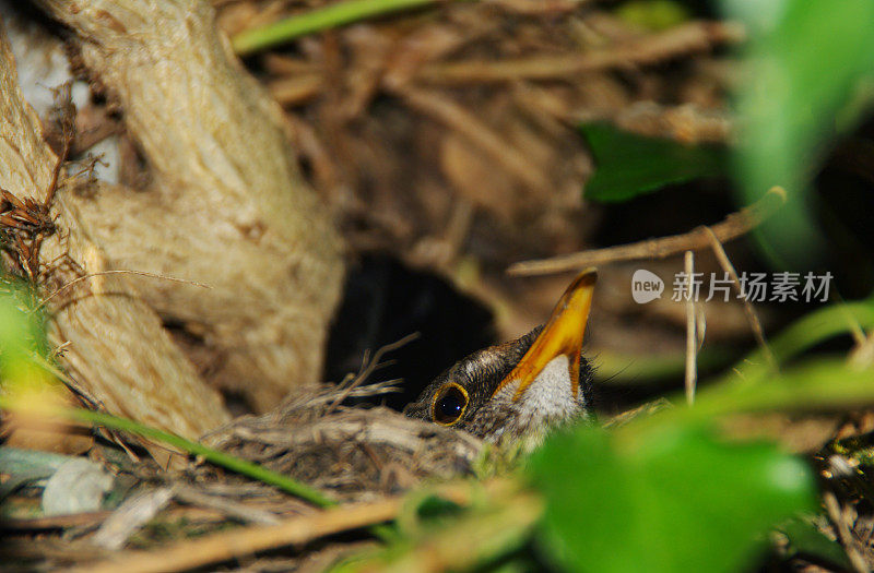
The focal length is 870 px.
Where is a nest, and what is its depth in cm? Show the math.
Pixel: (349, 444)
Edge pixels: (211, 433), (475, 455)
Size in pixels = √((475 - 211)² + (455 - 433)²) = 265 px
Physical size ≈ 4.5 cm
Depth = focal length × physical size / size in pixels = 870 × 4.5 / 265 = 14.8 cm
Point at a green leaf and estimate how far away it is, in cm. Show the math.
Pixel: (644, 163)
Edge pixels: (595, 163), (724, 163)
Size in pixels = 724 - 595 = 129 px
Physical size ≈ 2.8 cm
Depth = focal length × physical size / size in pixels = 870 × 2.8 / 129 = 18.9 cm
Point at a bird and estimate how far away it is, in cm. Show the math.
Pixel: (520, 378)
Edge pixels: (437, 424), (588, 319)
Size in pixels = √((588 - 437)² + (424 - 319)²) = 184 px
Physical size ≈ 3.7 cm
Depth = focal length × physical size / size in pixels = 870 × 3.7 / 184 = 17.5 cm
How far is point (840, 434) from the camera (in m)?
0.164
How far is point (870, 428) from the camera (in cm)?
16.0
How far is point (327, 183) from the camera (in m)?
0.259
